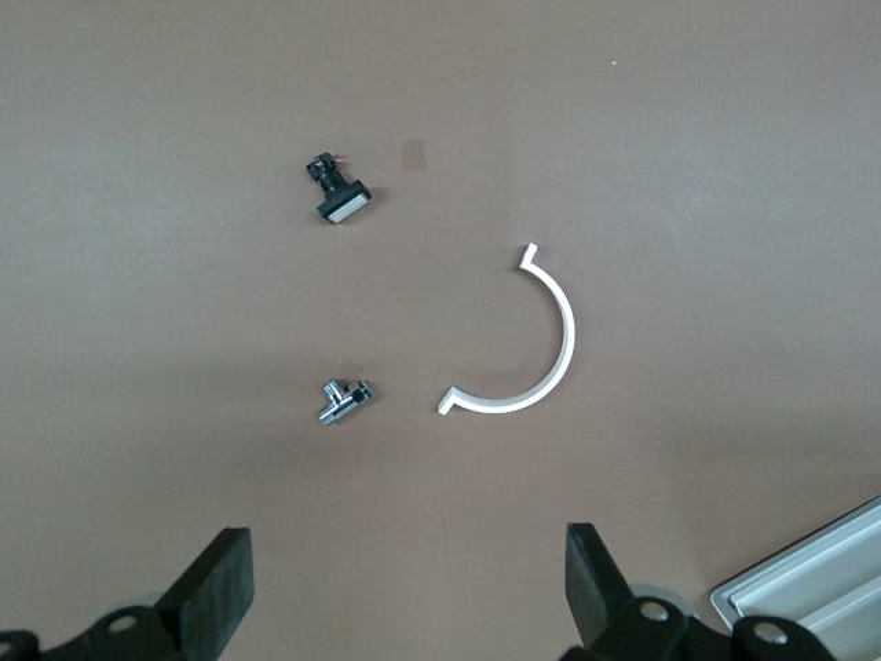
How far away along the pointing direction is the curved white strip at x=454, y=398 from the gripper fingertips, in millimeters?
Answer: The curved white strip at x=454, y=398 is 377 millimeters ahead.
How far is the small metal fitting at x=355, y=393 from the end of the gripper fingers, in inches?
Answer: Distance is 15.5 inches.
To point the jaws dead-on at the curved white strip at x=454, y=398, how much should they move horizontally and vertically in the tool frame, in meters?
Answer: Move the gripper 0.020 meters right and 0.034 meters down.
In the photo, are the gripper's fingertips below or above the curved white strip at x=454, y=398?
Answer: The gripper's fingertips appear below the curved white strip at x=454, y=398 in the photo.
